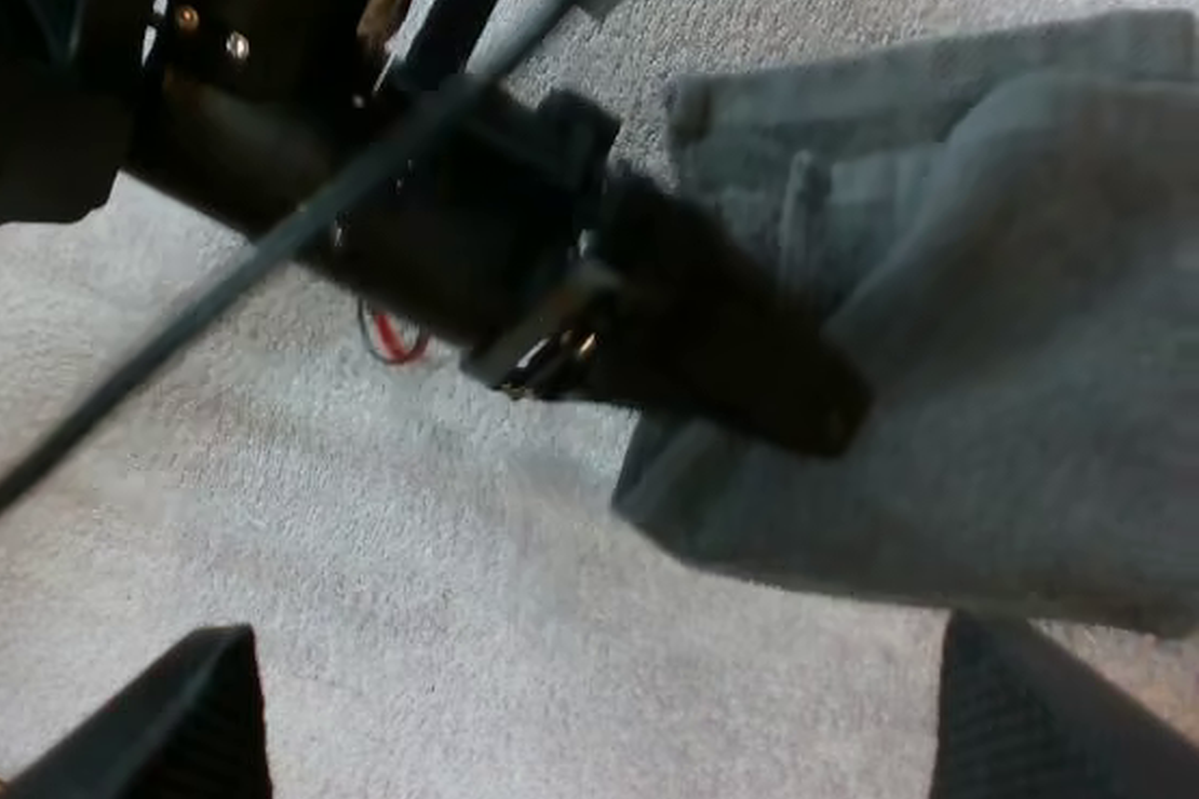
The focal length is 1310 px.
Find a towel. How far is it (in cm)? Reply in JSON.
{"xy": [984, 372], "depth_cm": 32.6}
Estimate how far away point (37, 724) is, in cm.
48.7
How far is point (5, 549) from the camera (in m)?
0.518
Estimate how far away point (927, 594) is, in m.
0.334
